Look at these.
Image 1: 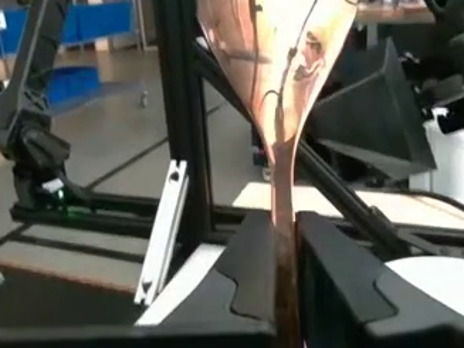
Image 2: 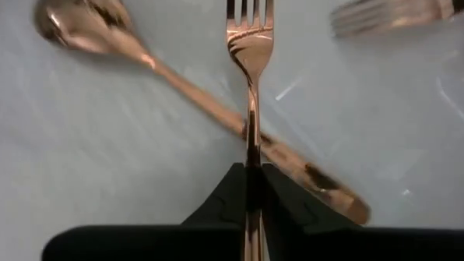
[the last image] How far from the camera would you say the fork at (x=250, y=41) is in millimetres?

About 117mm.

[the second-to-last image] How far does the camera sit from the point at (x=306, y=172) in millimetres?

About 465mm.

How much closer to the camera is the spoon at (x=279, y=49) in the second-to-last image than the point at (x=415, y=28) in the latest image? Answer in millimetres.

29mm.

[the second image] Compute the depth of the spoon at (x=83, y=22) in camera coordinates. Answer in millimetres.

About 122mm.

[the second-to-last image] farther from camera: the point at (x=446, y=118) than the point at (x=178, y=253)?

No.

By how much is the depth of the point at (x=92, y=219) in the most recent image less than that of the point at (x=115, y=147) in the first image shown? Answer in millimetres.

3318mm.

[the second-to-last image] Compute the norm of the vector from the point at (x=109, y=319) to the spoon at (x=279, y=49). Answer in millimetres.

About 394mm.

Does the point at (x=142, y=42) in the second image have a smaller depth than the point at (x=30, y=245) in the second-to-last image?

Yes.

